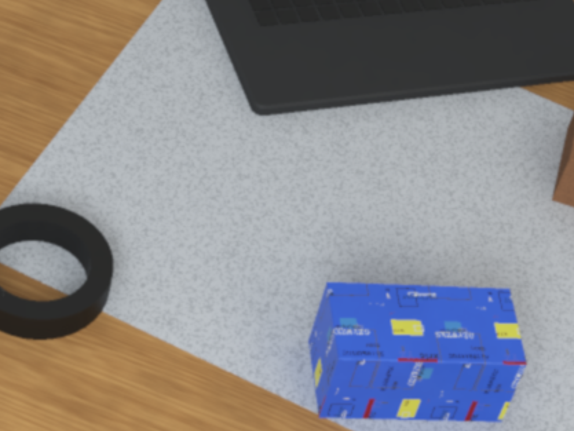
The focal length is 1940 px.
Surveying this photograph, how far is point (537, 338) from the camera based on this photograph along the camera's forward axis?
147.0 cm

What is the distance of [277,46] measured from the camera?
5.291ft

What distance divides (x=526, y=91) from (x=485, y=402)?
359mm

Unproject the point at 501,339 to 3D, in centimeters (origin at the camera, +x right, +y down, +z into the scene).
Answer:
(15.1, 8.7, 136.9)

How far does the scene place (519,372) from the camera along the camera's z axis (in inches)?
53.73

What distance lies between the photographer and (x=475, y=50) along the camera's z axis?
1654 millimetres

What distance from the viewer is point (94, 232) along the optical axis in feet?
4.68

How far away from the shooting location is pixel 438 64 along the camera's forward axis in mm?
1634

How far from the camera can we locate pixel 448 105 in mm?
1621

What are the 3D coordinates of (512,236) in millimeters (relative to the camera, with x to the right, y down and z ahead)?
(178, 16, 1535)

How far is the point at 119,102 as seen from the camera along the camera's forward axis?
1.55m
